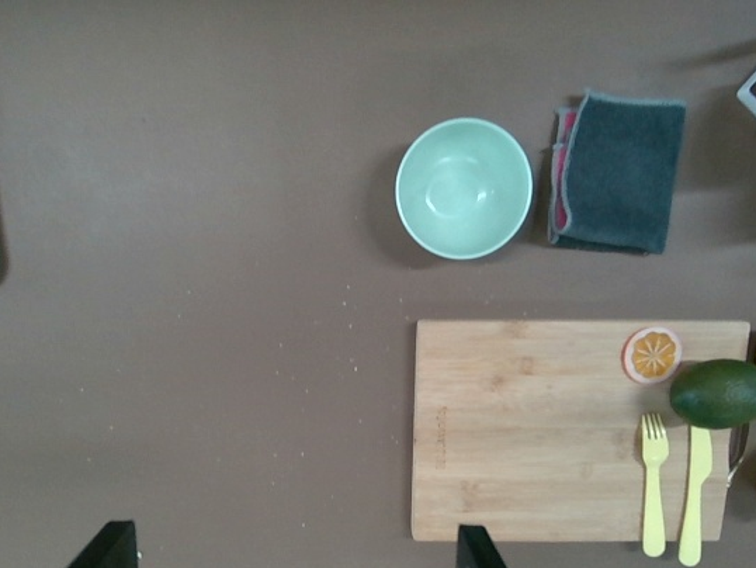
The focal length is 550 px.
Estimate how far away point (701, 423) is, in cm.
51.0
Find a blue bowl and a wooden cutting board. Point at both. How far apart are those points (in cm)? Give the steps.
Blue bowl: at (464, 176), depth ≈ 51.1 cm
Wooden cutting board: at (526, 439), depth ≈ 56.1 cm
Difference across the image ≈ 26.8 cm
Depth difference = 56.1 − 51.1 = 5.0 cm
Distance = √(difference across the image² + depth difference²) = √(26.8² + 5.0²) = 27.3 cm
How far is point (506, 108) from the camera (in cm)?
51.6
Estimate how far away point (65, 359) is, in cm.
57.0
